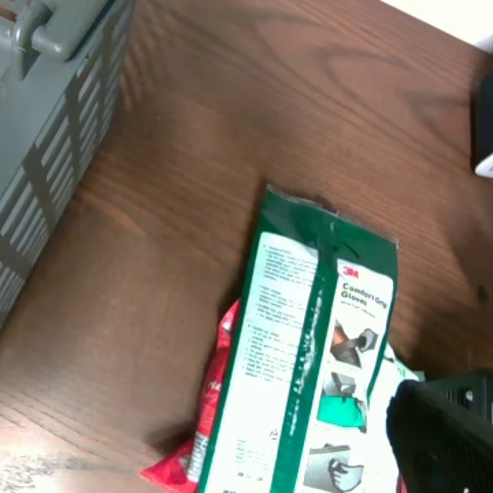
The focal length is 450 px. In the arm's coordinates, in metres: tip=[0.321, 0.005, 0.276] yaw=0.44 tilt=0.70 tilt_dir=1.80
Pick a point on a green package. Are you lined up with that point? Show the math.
Green package: pixel (288, 444)
Spot straight below the gripper: (123, 362)
Gap right in the picture ≈ 0.121 m
Gap up in the picture ≈ -0.057 m
Picture right, in the arm's axes = (cos(yaw), sin(yaw)) = (cos(0.44), sin(0.44)) = (0.905, 0.426)
Picture up, in the arm's axes = (-sin(yaw), cos(yaw)) = (-0.426, 0.905)
Move = gap right · picture right + gap up · picture up = 0.121 · (0.905, 0.426) + (-0.057) · (-0.426, 0.905) = (0.134, 0.000) m
Target = tip + move = (0.321, 0.005) + (0.134, 0.000) = (0.455, 0.005) m
Distance to move = √(0.134² + 0.000²) = 0.134 m
Lined up (within 0.02 m)? 0.134 ≥ 0.02, so no
